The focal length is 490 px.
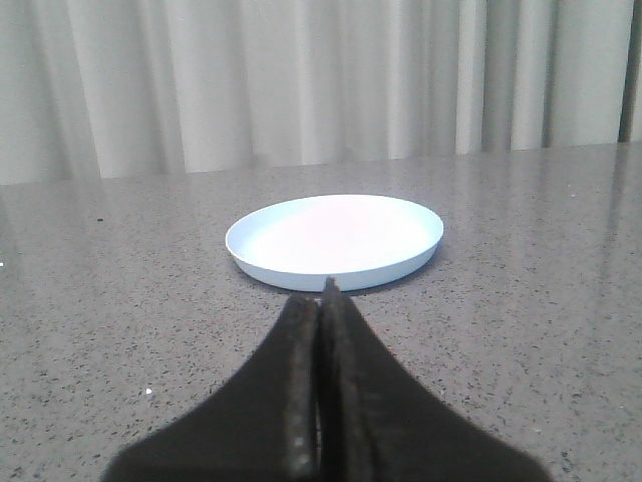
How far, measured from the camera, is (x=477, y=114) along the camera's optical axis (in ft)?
2.412

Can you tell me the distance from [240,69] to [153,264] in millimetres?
389

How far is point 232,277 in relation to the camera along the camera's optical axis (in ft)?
1.285

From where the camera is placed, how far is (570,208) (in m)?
0.487

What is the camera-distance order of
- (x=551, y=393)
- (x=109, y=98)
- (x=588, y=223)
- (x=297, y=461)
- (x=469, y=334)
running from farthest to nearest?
(x=109, y=98), (x=588, y=223), (x=469, y=334), (x=551, y=393), (x=297, y=461)

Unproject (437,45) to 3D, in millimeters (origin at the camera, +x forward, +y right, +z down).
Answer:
(714, 168, -250)

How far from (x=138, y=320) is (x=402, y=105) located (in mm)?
516

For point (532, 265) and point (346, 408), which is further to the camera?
point (532, 265)

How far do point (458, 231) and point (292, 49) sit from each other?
39.1cm

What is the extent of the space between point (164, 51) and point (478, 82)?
1.496 feet

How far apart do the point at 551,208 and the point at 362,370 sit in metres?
0.465

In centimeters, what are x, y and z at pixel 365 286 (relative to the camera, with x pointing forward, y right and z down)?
(35.2, 3.1, 4.9)

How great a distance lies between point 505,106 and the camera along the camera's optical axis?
29.63 inches

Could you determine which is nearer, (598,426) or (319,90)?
(598,426)

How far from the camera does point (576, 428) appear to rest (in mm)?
219

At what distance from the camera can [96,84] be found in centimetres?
70.6

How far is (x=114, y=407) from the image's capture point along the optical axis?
0.254 meters

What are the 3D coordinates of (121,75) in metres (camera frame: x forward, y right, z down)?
(0.713, -0.288, -0.205)

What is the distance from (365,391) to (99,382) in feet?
0.806

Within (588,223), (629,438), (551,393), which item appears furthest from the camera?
(588,223)

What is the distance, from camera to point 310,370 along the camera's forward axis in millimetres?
85

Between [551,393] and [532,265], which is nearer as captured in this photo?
[551,393]

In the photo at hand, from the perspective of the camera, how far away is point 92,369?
288mm
